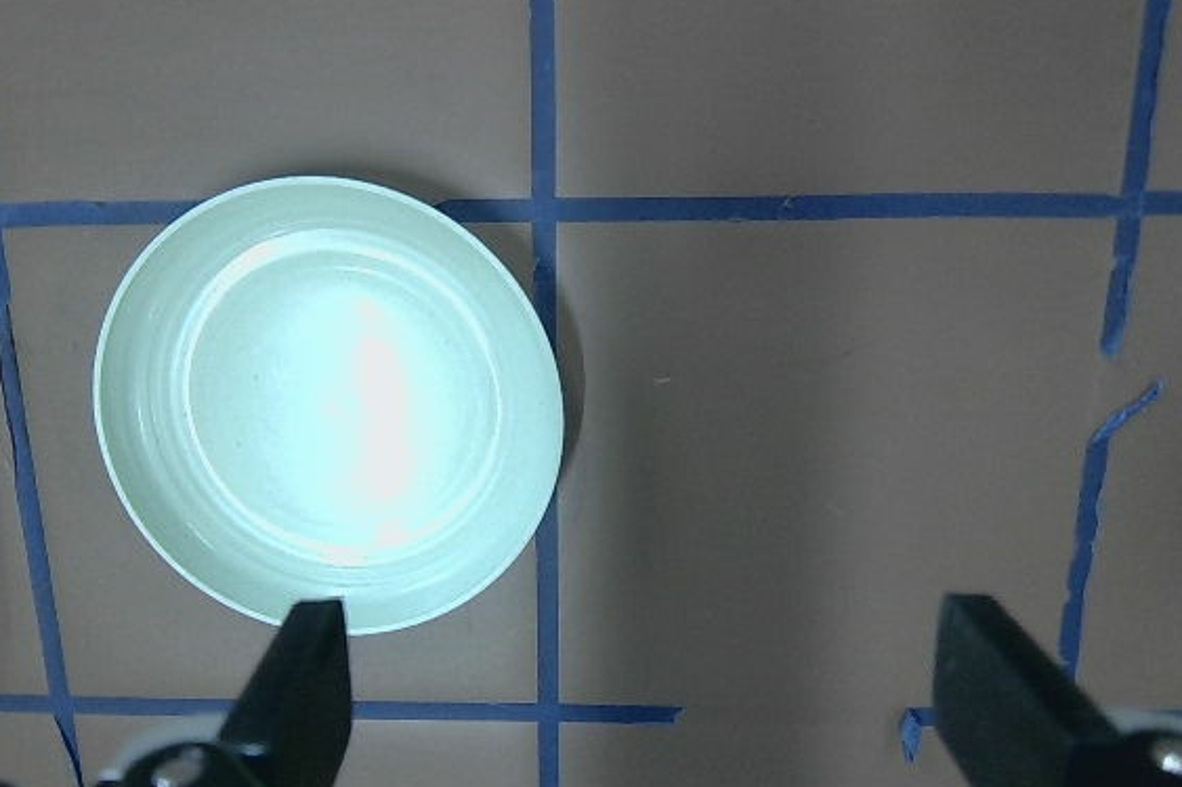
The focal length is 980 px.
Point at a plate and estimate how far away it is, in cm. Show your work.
Location: (330, 389)
Endpoints: (95, 405), (561, 405)
Apparent span = 561 - 95 = 466 px
True span ~ 19.6 cm
Distance from the camera = focal length * true span / apparent span = 980 * 19.6 / 466 = 41.2 cm
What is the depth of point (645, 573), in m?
0.446
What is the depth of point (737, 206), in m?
0.403
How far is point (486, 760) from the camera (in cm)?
47.4
